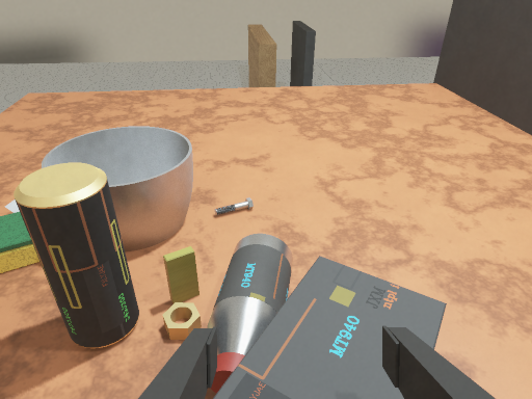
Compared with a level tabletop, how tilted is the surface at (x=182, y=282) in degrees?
90
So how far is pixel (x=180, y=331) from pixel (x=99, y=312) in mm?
61
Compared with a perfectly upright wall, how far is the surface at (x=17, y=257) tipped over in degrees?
0
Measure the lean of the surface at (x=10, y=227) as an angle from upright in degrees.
90
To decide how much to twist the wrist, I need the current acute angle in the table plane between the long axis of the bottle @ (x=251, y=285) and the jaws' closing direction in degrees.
81
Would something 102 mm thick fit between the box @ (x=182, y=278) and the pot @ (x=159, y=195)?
Nope.
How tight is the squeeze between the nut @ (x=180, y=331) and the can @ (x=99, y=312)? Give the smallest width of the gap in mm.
22
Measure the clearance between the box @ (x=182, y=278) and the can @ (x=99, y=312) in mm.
27
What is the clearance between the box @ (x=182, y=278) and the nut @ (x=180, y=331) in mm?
10
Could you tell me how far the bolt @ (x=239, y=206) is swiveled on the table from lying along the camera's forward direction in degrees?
64
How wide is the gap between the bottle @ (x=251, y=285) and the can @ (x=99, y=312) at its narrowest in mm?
64
